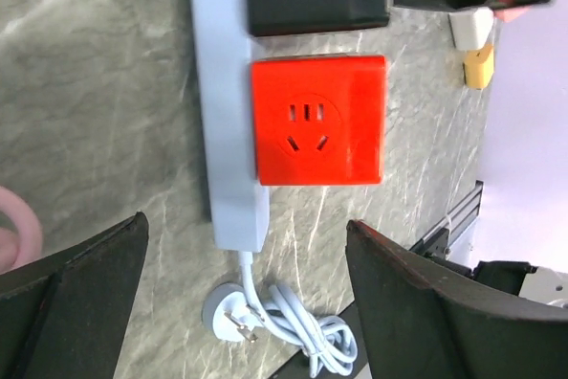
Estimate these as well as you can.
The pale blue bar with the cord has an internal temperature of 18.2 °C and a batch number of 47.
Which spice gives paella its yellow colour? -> Saffron
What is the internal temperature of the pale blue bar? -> 18.2 °C
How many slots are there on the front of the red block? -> Five
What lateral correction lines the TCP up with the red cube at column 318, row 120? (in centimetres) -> Right: 3 cm
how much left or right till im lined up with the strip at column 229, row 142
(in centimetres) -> Left: 1 cm
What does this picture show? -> Dark gripper jaws reach over a grey marbled surface holding a red power socket block and a pale blue bar with a bundled cord and plug.
